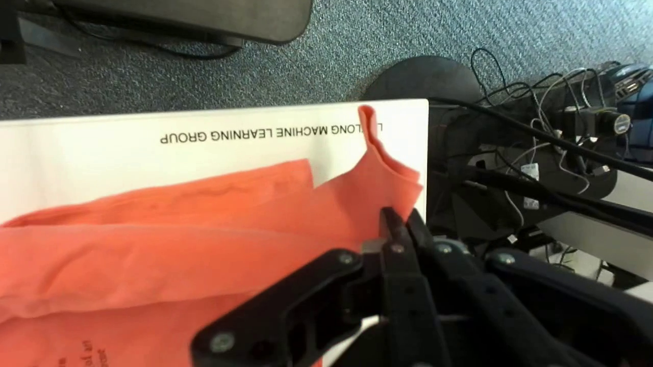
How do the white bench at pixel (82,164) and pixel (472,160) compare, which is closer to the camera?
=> The nearer one is the white bench at pixel (82,164).
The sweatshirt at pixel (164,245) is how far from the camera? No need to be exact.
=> The camera is 20 cm from the sweatshirt at pixel (164,245).
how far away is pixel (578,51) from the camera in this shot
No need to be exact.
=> Roughly 136 cm from the viewpoint.
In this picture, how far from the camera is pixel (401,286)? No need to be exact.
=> 10 cm from the camera.
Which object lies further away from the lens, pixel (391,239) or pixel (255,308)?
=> Farther: pixel (391,239)
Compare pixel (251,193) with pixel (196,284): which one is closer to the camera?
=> Pixel (196,284) is closer.
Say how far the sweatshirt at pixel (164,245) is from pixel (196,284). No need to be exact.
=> Close to 3 cm.
